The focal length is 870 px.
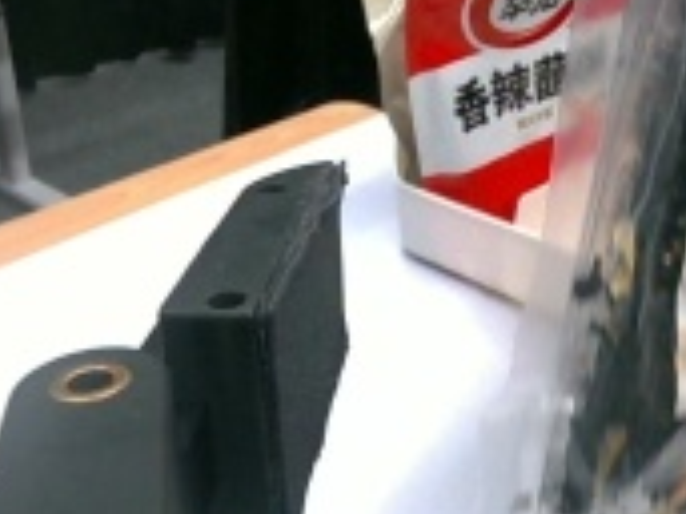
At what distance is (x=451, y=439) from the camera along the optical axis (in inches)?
15.08

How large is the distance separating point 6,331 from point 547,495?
0.335 m

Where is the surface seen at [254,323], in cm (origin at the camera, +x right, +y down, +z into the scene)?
(-0.7, 0.6, 7.8)

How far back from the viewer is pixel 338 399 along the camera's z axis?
0.407 meters

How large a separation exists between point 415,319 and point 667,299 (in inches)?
11.31

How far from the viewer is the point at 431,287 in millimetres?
494

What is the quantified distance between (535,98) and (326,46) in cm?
107.0

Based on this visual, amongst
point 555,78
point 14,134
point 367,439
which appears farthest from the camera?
point 14,134

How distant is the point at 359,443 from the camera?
15.03 inches

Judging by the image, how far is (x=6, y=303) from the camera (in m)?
0.473

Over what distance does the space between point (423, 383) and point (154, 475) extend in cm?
36.1

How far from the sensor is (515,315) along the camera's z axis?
0.471 m

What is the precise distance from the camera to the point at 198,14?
2777 mm

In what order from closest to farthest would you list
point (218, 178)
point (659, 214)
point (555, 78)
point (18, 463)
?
1. point (18, 463)
2. point (659, 214)
3. point (555, 78)
4. point (218, 178)

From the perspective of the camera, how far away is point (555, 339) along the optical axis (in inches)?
6.97

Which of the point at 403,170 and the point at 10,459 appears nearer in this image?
the point at 10,459

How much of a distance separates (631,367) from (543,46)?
0.324 meters

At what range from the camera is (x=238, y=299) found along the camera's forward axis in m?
0.082

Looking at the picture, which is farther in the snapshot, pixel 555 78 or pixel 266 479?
pixel 555 78

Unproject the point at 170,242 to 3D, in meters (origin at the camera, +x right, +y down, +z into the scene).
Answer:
(-0.098, -0.008, 0.532)

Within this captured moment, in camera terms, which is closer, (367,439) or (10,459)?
(10,459)

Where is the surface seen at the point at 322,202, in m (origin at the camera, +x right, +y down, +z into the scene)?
(-0.002, -0.006, 0.104)

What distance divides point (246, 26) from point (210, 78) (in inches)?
45.65
